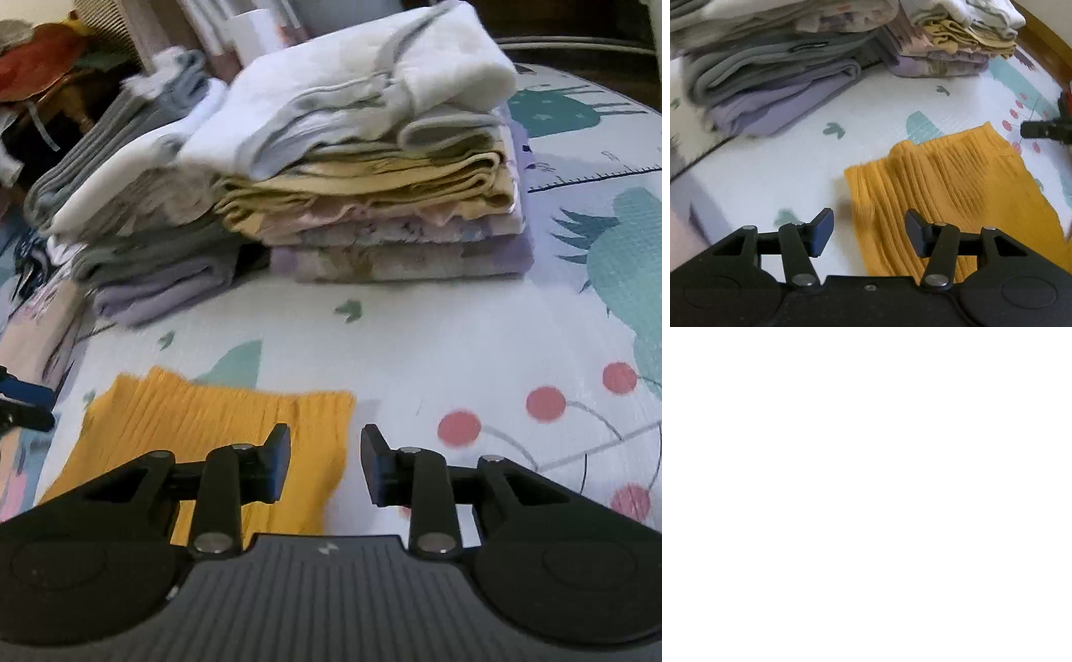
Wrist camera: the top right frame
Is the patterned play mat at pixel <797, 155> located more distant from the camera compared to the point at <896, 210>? Yes.
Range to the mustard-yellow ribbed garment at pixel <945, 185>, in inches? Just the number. 8.7
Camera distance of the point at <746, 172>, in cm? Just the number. 21.2
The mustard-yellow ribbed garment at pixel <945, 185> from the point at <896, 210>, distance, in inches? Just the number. 2.4
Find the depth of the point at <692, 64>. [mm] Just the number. 137
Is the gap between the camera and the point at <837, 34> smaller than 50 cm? Yes.
